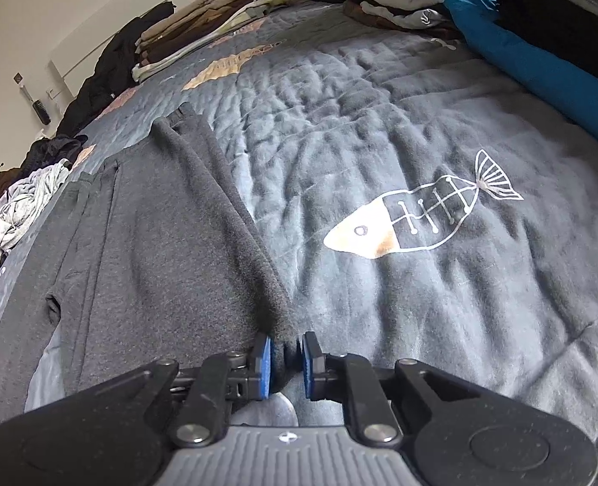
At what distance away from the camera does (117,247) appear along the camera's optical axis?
0.28m

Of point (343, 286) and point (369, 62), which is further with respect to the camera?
point (369, 62)

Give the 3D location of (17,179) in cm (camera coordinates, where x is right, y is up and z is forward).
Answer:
(-82.0, 20.7, 65.4)

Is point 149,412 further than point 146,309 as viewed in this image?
No

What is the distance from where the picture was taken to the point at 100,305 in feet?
0.75

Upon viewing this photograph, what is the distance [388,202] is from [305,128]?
0.468ft

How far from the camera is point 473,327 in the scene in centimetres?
13.3

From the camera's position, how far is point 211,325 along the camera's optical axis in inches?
6.64

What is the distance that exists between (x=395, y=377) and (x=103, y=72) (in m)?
1.51

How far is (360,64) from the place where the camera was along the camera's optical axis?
1.199 ft

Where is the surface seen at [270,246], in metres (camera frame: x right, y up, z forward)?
(-0.020, -0.003, 0.221)

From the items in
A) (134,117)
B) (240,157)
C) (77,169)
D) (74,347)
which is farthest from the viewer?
(134,117)

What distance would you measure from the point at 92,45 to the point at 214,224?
5.899 feet

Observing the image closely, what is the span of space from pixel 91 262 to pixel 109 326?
12.6cm

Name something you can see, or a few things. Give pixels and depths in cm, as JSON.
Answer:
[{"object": "bed", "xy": [440, 117], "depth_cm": 23.4}, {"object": "fish skeleton", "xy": [423, 213], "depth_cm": 19.1}, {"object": "dark grey knitted garment", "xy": [152, 241], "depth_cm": 26.4}]

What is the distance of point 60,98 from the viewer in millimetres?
1437

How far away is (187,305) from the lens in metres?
0.18

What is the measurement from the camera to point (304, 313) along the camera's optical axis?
0.17 m
